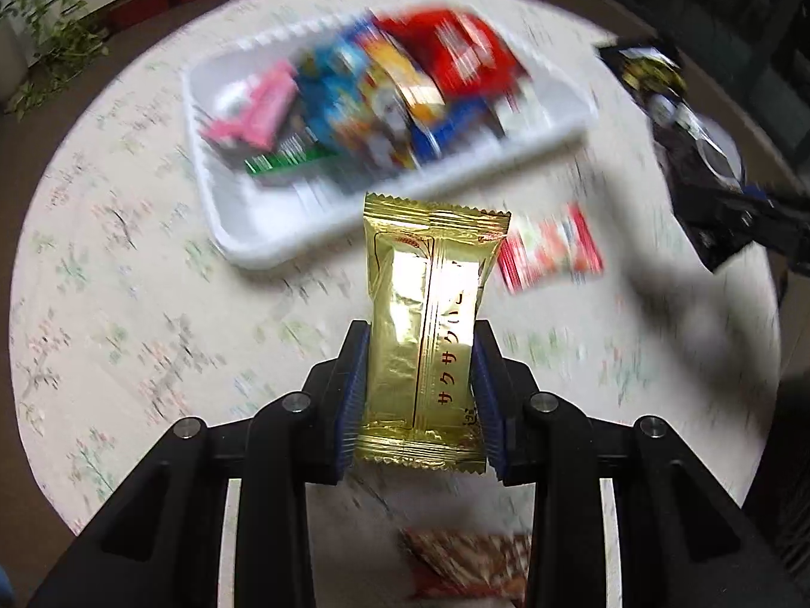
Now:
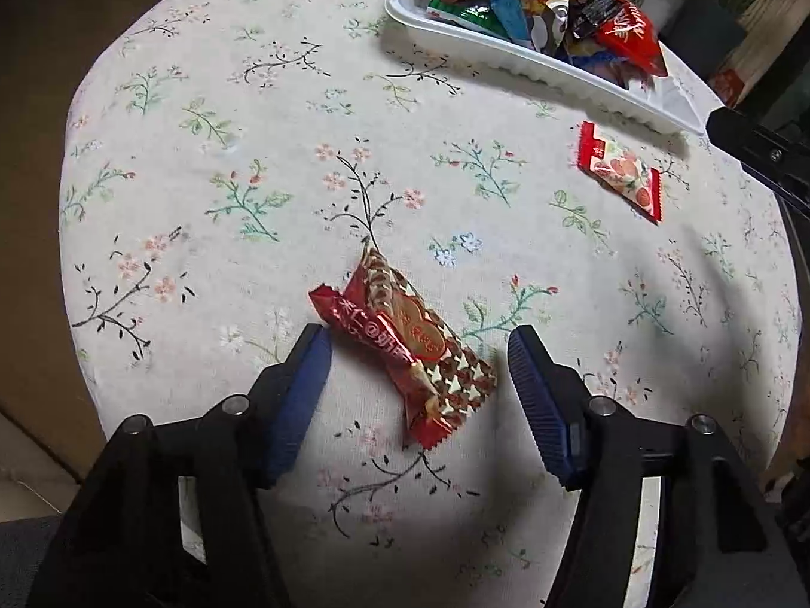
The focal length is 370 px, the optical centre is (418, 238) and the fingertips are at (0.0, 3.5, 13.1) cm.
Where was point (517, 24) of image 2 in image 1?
[353, 159]
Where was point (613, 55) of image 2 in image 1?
[472, 100]
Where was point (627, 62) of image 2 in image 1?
[488, 95]
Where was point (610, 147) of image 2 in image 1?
[527, 237]
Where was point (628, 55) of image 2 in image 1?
[486, 88]
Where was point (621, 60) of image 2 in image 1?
[482, 97]
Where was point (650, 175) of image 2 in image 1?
[574, 227]
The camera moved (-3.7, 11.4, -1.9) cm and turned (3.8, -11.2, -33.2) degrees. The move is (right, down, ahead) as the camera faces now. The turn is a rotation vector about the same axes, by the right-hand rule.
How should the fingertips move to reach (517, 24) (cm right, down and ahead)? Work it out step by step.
Match in image 1: (353, 159)
Lens distortion: too large to triangulate
Depth ≈ 21.5 cm
Right of the camera ≈ 6.8 cm
Down from the camera ≈ -14.6 cm
Offset = (right, down, depth) - fingertips = (6.8, -14.6, 21.5) - (0.0, 3.5, 13.1) = (6.8, -18.1, 8.4) cm
Is that point where the fingertips would close? no
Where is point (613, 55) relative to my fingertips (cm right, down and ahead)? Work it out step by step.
Match in image 1: (472, 100)
Lens distortion: too large to triangulate
Depth ≈ 23.4 cm
Right of the camera ≈ 15.2 cm
Down from the camera ≈ -14.2 cm
Offset = (right, down, depth) - fingertips = (15.2, -14.2, 23.4) - (0.0, 3.5, 13.1) = (15.2, -17.7, 10.3) cm
Is that point where the fingertips would close? no
